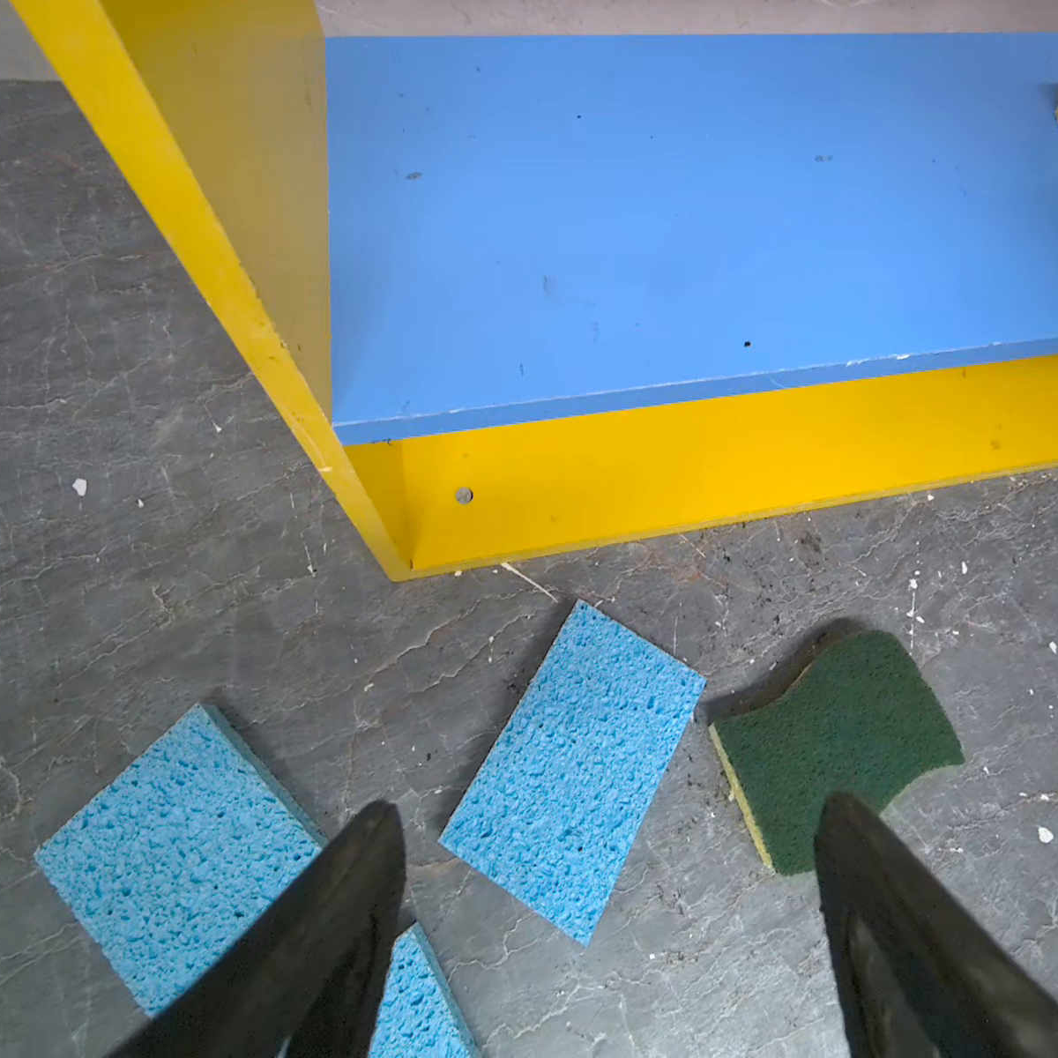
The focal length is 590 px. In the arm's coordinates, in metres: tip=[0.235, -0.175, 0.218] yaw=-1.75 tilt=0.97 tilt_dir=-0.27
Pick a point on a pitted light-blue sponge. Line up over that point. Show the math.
Pitted light-blue sponge: pixel (553, 809)
Going straight down, the gripper lands at: (557, 843)
Error right in the picture ~ -0.002 m
Error up in the picture ~ 0.013 m
Picture right, in the arm's axes = (cos(yaw), sin(yaw)) = (cos(-1.75), sin(-1.75)) = (-0.178, -0.984)
Picture up, in the arm's axes = (-sin(yaw), cos(yaw)) = (0.984, -0.178)
Move = error right * picture right + error up * picture up = -0.002 * (-0.178, -0.984) + 0.013 * (0.984, -0.178) = (0.013, 0.000) m
Target = tip + move = (0.235, -0.175) + (0.013, 0.000) = (0.248, -0.175) m
Distance to move = sqrt(0.013**2 + 0.000**2) = 0.013 m
Lined up before moving (within 0.02 m)? 0.013 < 0.02, so yes
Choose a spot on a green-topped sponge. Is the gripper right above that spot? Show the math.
Green-topped sponge: pixel (853, 733)
Going straight down, the gripper lands at: (557, 843)
Error right in the picture ~ 0.140 m
Error up in the picture ~ 0.044 m
Picture right, in the arm's axes = (cos(yaw), sin(yaw)) = (cos(-1.75), sin(-1.75)) = (-0.178, -0.984)
Picture up, in the arm's axes = (-sin(yaw), cos(yaw)) = (0.984, -0.178)
Move = error right * picture right + error up * picture up = 0.140 * (-0.178, -0.984) + 0.044 * (0.984, -0.178) = (0.018, -0.146) m
Target = tip + move = (0.235, -0.175) + (0.018, -0.146) = (0.253, -0.321) m
Distance to move = sqrt(0.018**2 + (-0.146)**2) = 0.147 m
Lined up (within 0.02 m)? 0.147 >= 0.02, so no
